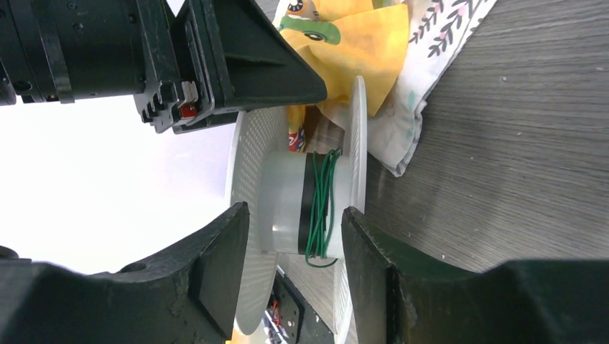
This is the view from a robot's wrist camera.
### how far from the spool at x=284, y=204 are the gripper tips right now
73 millimeters.

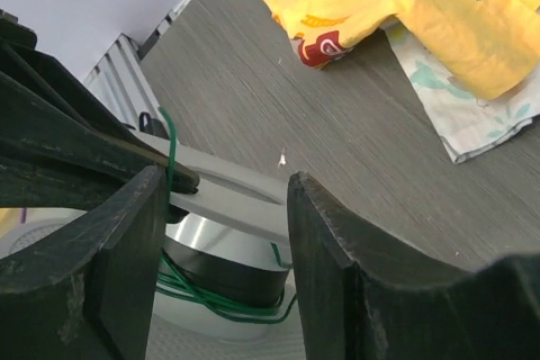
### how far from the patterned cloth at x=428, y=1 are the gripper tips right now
285 millimeters.

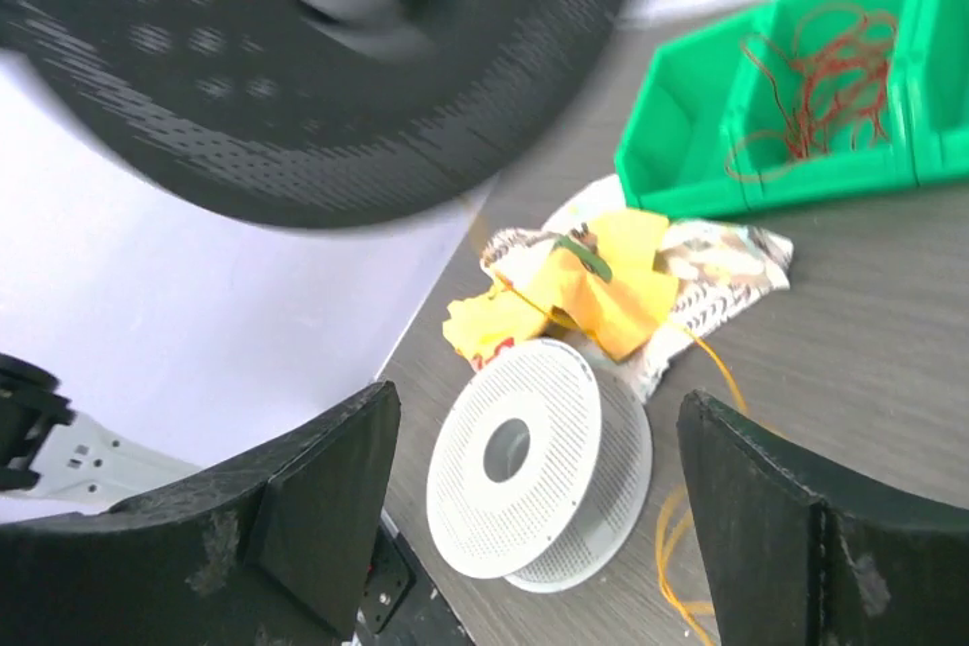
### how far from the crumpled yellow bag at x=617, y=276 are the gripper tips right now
398 millimeters.

